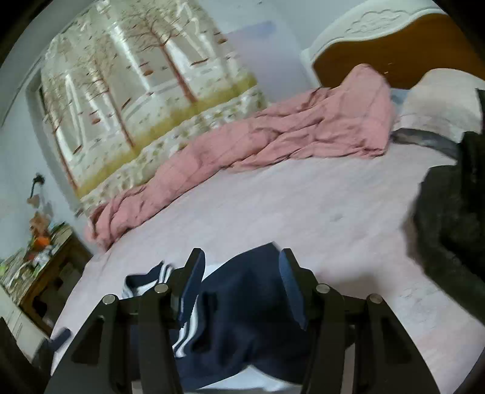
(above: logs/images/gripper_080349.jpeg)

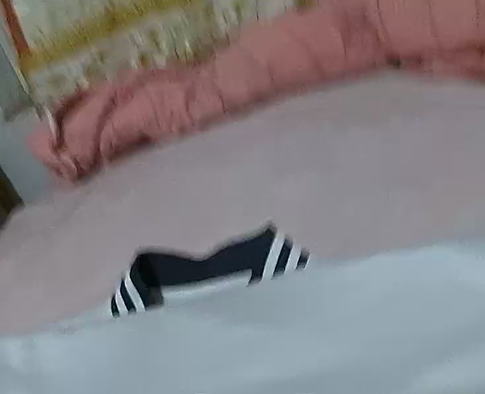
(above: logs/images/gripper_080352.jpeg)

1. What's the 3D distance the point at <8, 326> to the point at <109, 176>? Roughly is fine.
Best guess: 20 in.
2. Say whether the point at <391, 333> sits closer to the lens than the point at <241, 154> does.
Yes.
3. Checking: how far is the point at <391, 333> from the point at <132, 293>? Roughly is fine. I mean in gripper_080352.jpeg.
I'd say 9 in.
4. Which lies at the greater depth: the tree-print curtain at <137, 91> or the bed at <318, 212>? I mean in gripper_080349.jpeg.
The tree-print curtain, by depth.
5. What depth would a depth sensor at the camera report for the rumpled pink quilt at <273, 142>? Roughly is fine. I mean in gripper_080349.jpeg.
The camera is 25 in from the rumpled pink quilt at <273, 142>.
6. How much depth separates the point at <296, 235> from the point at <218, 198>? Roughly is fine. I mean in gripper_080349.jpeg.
Around 13 in, I think.
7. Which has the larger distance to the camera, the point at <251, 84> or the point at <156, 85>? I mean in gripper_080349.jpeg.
The point at <251, 84> is further.
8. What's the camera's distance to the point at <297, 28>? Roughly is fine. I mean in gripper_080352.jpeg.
About 35 in from the camera.
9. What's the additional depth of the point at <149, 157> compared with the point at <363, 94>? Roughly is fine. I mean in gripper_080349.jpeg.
by 25 in
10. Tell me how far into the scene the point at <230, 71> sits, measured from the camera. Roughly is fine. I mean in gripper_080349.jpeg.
The point at <230, 71> sits about 38 in away.
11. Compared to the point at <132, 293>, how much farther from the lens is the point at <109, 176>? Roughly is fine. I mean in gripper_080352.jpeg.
22 in.
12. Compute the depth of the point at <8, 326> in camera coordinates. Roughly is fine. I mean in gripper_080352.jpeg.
I'd say 18 in.
